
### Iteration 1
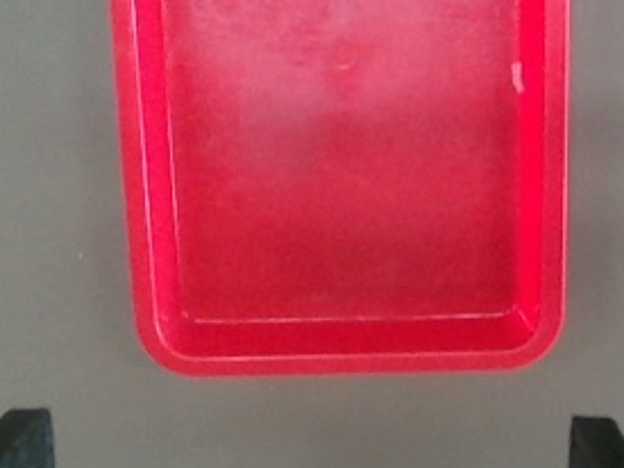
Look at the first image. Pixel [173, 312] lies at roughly 573 mm from the camera.

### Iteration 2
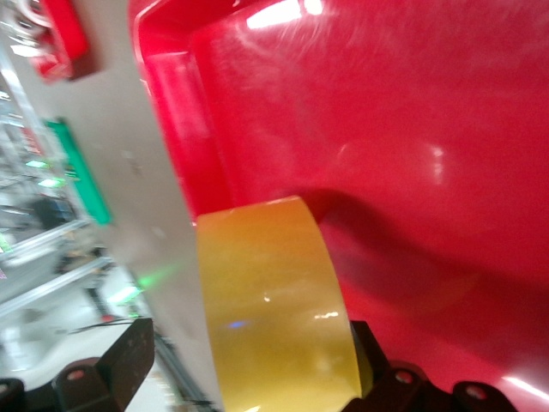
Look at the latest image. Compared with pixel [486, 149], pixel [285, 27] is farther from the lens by 41 mm.
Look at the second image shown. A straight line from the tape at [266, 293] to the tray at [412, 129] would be 79 mm long.
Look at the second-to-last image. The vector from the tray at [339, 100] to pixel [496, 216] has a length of 123 mm.
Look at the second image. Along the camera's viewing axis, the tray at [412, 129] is 119 mm out.
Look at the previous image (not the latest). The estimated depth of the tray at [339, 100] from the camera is 538 mm.
